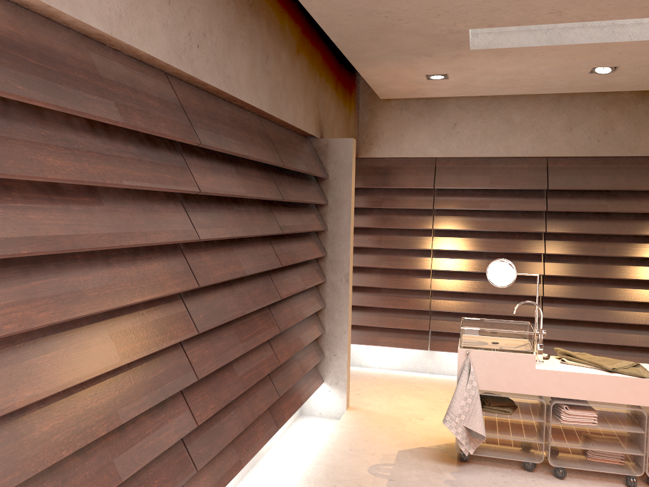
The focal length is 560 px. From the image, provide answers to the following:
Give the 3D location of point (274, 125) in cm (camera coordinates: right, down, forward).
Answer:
(-30, -72, 343)

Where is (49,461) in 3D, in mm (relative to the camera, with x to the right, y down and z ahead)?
(-729, 577, 1489)

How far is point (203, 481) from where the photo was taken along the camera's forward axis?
2.44 m

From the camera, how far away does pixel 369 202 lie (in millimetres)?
5363

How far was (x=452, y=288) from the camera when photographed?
518 cm

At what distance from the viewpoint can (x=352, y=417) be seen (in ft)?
13.2

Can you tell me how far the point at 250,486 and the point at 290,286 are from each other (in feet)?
3.76

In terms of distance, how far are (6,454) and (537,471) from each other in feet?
9.29

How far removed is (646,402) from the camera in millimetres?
3012

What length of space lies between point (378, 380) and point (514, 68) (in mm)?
2767

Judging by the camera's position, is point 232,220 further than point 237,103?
No

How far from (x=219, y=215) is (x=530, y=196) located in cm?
341

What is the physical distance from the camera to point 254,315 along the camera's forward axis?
3.01 meters

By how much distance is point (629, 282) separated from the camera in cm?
485

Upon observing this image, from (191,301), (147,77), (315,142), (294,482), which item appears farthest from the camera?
(315,142)

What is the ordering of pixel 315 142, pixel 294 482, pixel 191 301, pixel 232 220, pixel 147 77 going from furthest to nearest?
1. pixel 315 142
2. pixel 294 482
3. pixel 232 220
4. pixel 191 301
5. pixel 147 77

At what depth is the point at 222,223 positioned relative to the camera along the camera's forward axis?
8.24ft

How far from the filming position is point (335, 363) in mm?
4167

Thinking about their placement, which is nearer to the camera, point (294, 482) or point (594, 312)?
point (294, 482)

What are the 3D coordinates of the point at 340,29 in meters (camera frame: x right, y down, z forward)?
(0.09, -1.22, 3.20)

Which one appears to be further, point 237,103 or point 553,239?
point 553,239

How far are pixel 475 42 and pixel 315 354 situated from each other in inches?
92.3

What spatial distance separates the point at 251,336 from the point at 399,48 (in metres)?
2.02
